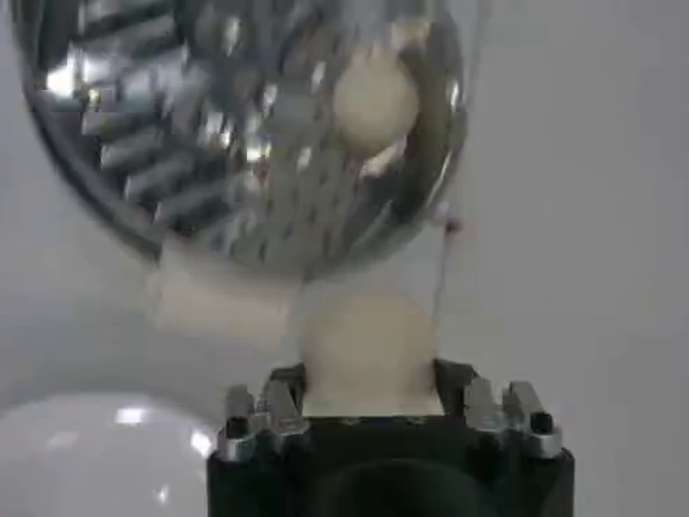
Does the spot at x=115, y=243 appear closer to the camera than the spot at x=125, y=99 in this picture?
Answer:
no
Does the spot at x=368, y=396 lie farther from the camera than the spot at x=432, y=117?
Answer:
no
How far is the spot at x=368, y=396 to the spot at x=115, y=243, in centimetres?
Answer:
roughly 32.9 cm
